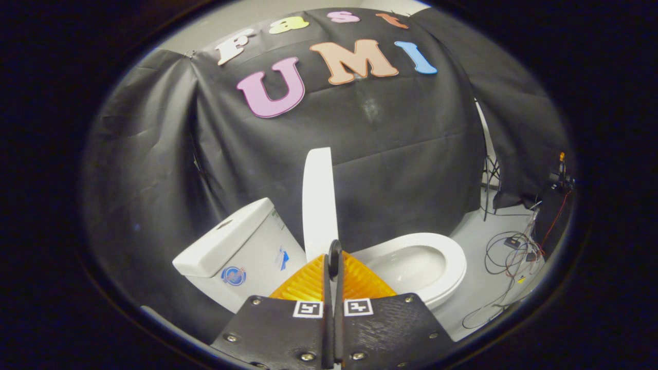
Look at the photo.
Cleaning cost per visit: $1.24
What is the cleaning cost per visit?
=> The cleaning cost is $1.24 per visit.
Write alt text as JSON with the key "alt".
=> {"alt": "Fisheye view of a gripper in front of a white toilet, with colorful letters on a black backdrop."}
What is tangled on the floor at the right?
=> Loose cables
How do point 268,187 and the tank at 241,246 compare, which is closer to the camera?
=> the tank at 241,246
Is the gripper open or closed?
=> The gripper looks closed.
